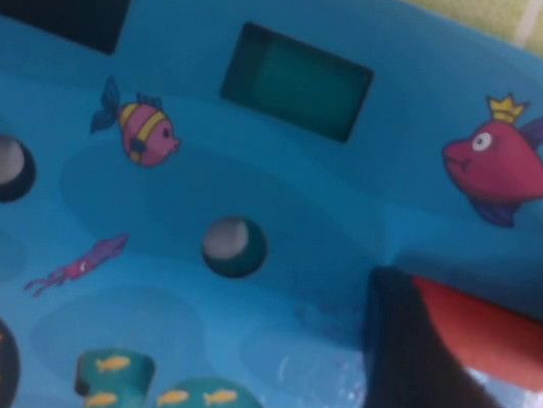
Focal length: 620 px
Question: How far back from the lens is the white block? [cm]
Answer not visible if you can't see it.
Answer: not visible

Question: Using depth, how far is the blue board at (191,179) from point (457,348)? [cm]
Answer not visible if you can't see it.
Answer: Approximately 6.0 cm.

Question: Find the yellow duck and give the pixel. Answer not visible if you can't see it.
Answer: not visible

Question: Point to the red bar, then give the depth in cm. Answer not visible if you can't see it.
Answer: (487,337), 12.1 cm

